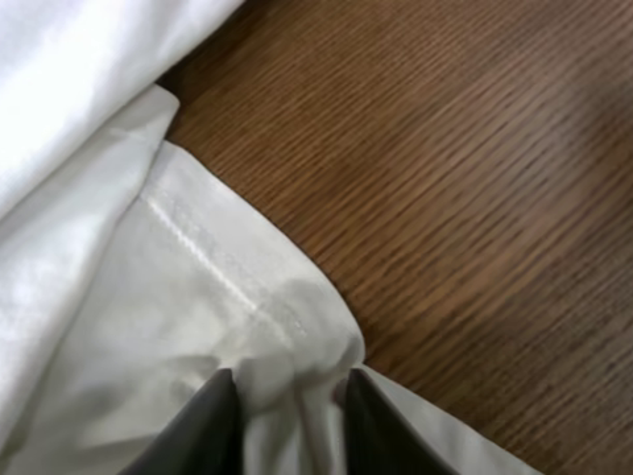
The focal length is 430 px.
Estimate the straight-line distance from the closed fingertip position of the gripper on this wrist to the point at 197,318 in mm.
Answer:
32

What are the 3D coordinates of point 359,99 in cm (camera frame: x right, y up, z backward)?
(1.3, 4.2, -13.2)

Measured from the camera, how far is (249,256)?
0.12 meters

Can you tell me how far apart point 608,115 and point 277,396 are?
11.9 cm

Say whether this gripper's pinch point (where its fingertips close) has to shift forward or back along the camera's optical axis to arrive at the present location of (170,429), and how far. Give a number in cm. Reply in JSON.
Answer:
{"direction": "back", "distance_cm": 2.9}

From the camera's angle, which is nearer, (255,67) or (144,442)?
(144,442)

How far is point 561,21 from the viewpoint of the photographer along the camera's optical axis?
132 mm

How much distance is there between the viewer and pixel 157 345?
108mm

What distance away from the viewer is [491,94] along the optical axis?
0.421 feet

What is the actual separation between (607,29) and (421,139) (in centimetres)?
6.5

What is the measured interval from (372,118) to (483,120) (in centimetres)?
3.2

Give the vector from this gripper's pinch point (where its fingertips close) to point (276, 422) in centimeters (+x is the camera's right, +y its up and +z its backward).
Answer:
(-0.4, -1.1, -0.9)

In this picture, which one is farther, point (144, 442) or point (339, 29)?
point (339, 29)

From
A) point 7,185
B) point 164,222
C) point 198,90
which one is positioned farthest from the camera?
point 198,90

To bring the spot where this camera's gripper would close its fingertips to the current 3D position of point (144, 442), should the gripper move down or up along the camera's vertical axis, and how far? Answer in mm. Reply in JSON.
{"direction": "down", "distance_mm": 17}

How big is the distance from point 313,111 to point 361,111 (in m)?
0.01

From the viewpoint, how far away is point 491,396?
10.8 centimetres

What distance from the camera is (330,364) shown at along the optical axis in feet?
0.35

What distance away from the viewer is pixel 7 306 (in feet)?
0.30

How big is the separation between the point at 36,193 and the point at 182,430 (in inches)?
2.78

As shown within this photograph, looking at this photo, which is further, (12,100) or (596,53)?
(596,53)

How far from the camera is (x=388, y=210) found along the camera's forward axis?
0.12 meters

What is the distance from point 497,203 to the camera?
0.12 metres

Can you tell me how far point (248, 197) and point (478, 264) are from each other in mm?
67

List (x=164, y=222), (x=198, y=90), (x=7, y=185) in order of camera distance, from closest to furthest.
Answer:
(x=7, y=185), (x=164, y=222), (x=198, y=90)

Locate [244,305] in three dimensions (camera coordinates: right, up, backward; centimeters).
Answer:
(-1.9, -1.8, -11.0)

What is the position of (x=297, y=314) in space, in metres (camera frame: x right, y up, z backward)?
(-0.005, -0.020, -0.110)
